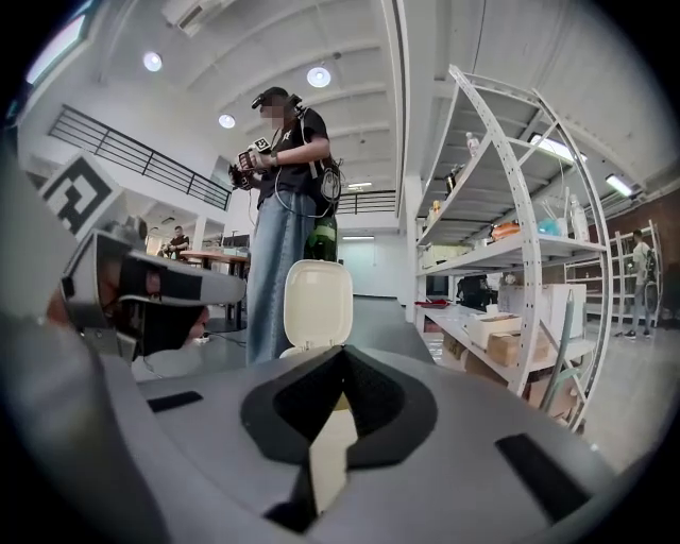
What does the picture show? A fisheye view past a grey gripper of a bright indoor room with a white shelving unit on the right and a person in a black T-shirt and jeans standing beyond a raised cream lid.
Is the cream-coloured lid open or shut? Open
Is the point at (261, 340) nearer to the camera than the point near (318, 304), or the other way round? The point near (318, 304).
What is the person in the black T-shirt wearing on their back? A backpack with cables
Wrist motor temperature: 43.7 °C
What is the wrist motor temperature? 43.7 °C
